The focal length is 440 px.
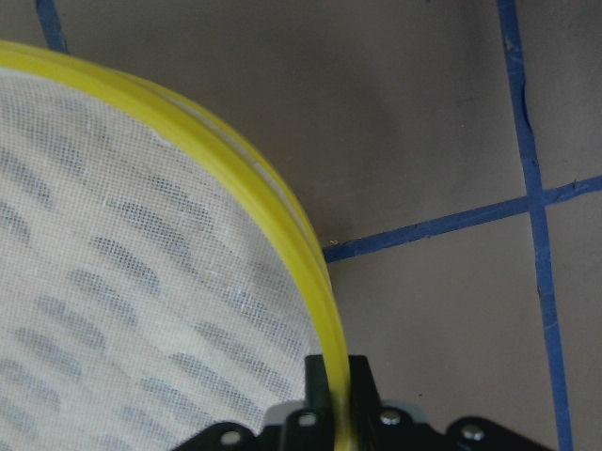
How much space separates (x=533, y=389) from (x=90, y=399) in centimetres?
26.9

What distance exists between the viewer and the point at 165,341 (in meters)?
0.171

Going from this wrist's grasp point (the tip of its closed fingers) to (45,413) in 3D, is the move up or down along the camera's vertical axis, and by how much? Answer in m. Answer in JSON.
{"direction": "down", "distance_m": 0.022}

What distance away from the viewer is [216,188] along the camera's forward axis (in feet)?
0.488

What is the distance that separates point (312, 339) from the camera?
0.516 feet

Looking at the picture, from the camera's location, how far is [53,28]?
0.227 m

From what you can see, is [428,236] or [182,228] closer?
[182,228]

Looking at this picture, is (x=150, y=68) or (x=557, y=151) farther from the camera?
(x=557, y=151)

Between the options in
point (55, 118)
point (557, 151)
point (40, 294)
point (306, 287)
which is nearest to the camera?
point (306, 287)

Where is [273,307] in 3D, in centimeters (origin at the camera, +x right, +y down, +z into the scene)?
(-1.1, 3.0, 15.9)

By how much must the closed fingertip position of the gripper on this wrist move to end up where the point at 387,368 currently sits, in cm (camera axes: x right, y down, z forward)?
(4.2, 3.5, 12.1)

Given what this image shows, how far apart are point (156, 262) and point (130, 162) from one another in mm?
38

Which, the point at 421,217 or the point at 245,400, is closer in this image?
the point at 245,400

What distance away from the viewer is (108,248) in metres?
0.161

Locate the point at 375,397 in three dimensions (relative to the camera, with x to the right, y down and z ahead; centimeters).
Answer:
(2.1, 5.0, 12.6)

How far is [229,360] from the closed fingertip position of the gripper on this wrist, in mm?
41

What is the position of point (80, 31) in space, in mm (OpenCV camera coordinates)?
(-117, -102, 229)

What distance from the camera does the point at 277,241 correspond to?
118mm

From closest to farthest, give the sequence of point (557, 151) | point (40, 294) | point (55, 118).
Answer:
point (55, 118), point (40, 294), point (557, 151)

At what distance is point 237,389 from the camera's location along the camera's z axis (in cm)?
17.2

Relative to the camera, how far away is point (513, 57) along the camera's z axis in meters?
0.246

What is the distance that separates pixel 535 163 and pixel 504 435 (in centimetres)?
20.0

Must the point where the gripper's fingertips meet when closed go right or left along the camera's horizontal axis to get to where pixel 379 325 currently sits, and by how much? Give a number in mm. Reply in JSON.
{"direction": "right", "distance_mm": 36}

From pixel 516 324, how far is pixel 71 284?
25.7cm

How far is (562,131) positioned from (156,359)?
0.251 meters

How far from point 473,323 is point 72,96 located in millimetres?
252

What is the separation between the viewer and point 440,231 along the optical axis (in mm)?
264
